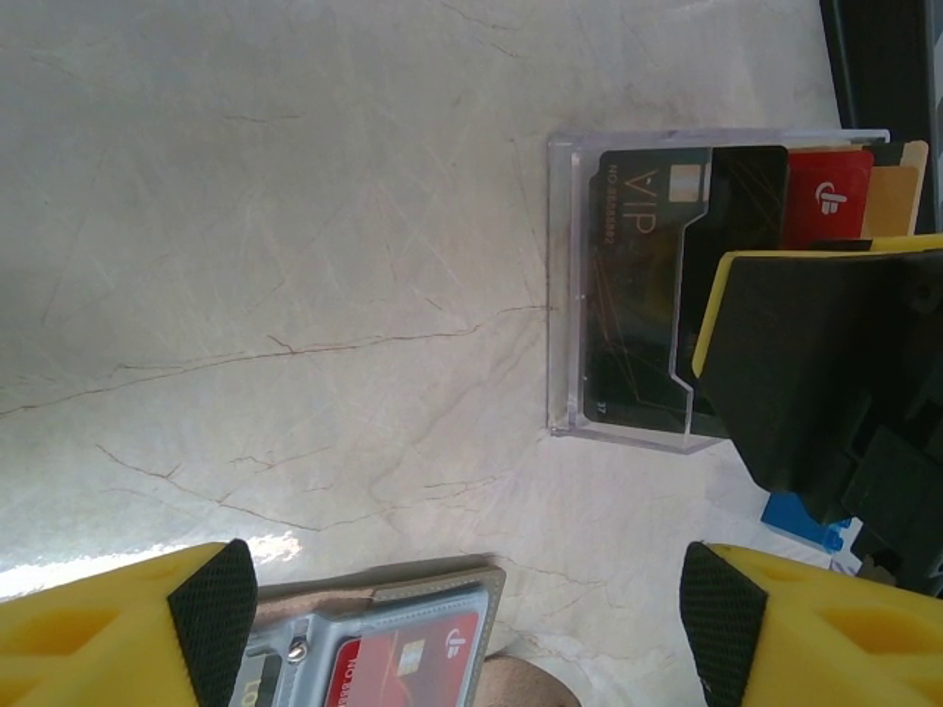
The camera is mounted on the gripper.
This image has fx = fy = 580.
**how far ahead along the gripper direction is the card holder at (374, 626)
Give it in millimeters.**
46 millimeters more.

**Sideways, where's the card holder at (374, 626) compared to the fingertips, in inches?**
Close to 1.0 inches to the left.

